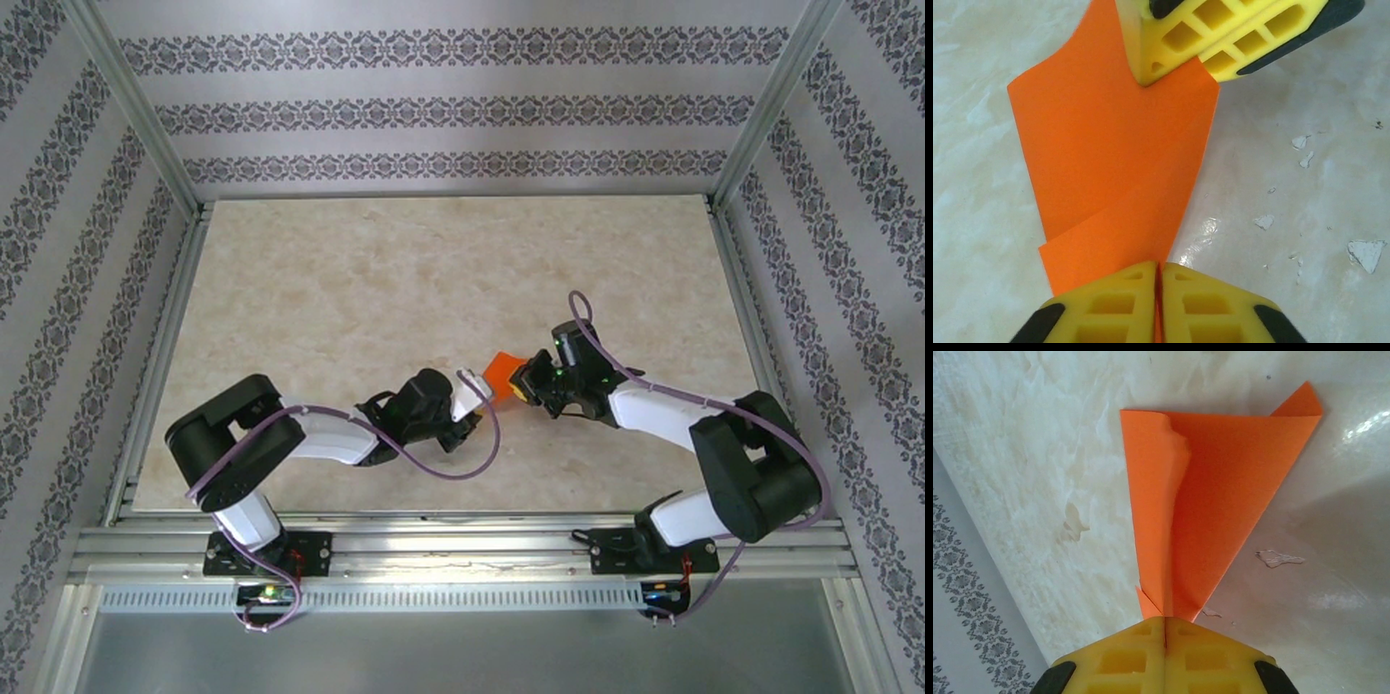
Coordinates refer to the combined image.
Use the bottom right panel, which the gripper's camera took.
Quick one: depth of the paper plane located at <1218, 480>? 98mm
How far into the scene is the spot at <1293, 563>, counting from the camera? 96mm
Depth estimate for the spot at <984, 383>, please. 243mm
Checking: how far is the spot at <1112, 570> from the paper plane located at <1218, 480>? 127mm
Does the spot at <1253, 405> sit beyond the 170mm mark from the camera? No
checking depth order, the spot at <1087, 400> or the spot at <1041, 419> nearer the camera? The spot at <1087, 400>
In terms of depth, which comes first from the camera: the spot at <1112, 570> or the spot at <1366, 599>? The spot at <1366, 599>
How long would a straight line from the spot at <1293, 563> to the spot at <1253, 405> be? 54mm
